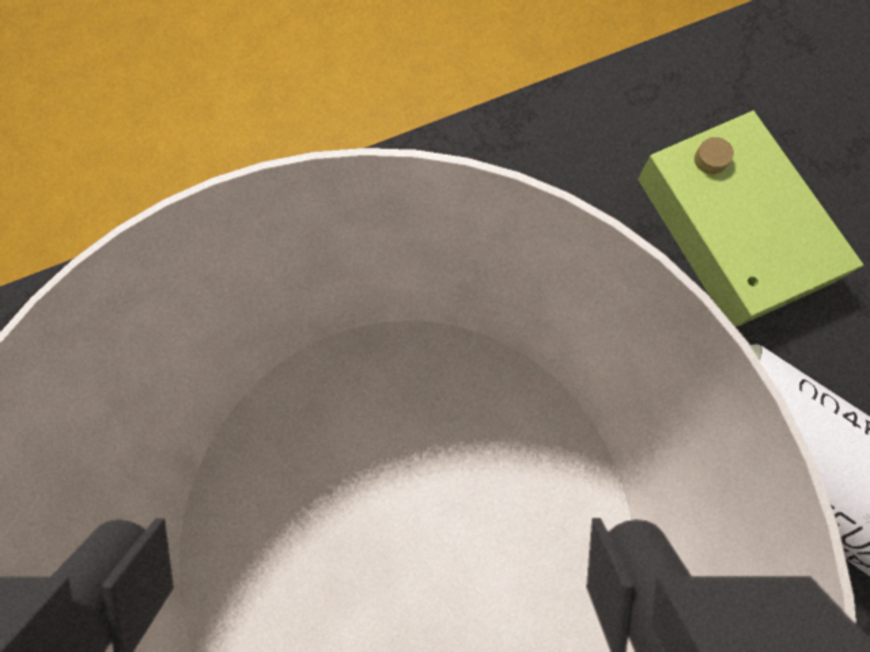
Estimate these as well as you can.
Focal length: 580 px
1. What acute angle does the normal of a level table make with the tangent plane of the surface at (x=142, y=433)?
9°.
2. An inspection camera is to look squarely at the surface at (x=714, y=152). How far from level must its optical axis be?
90°.
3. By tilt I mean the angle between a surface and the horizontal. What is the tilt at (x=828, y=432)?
5°.
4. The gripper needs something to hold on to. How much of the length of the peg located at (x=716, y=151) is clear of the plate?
0.7 cm.
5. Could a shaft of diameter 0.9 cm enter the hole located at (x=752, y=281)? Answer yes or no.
No.
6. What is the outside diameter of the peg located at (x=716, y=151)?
1.6 cm.
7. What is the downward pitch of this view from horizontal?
74°.
